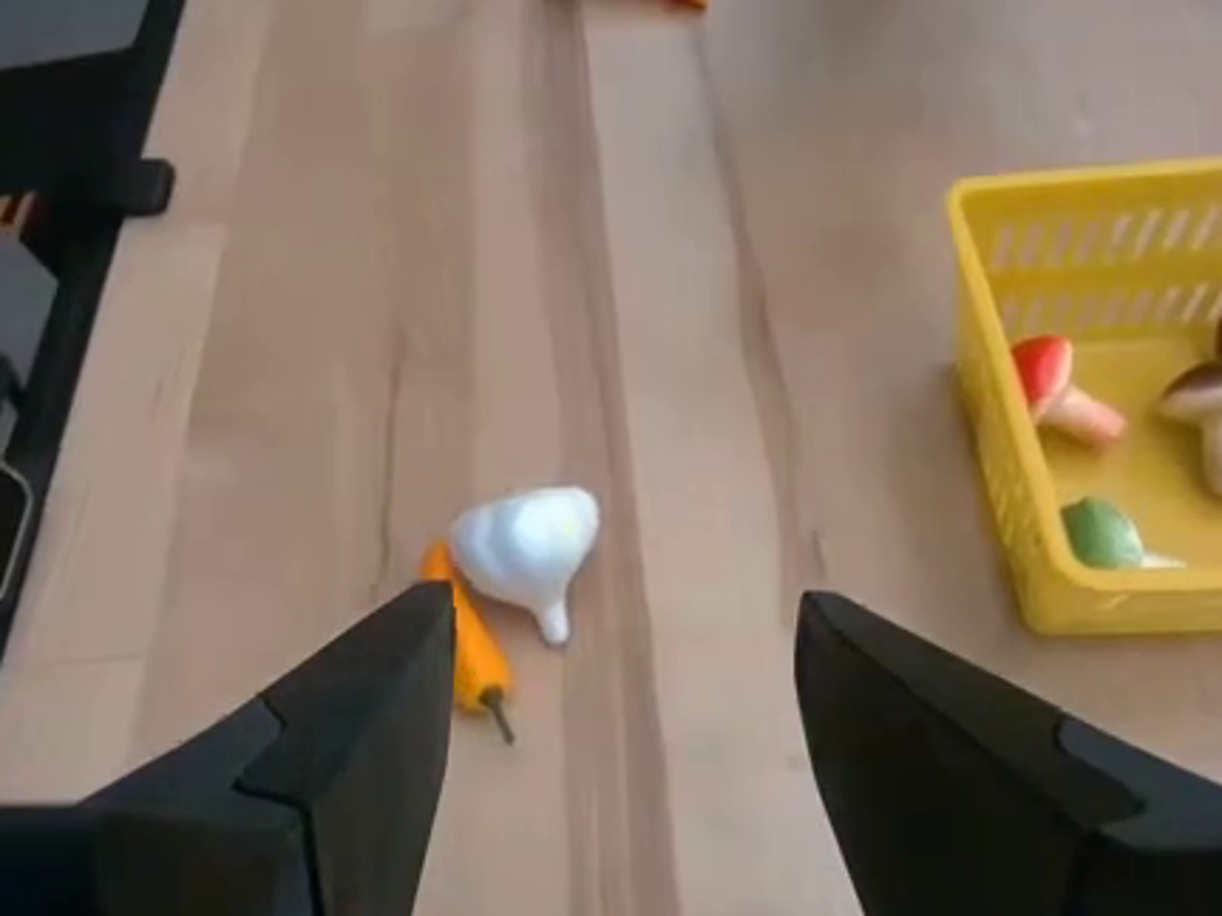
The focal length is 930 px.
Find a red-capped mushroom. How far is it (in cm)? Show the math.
Location: (1064, 412)
Endpoints: (1024, 342), (1097, 446)
Apparent size = sqrt((1097 - 1024)^2 + (446 - 342)^2) = 127 px
Real size: about 3.4 cm
Distance from the camera = focal length * real size / apparent size = 930 * 3.4 / 127 = 24.9 cm
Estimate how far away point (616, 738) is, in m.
0.23
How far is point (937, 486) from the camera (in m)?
0.25
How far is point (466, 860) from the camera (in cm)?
21.8
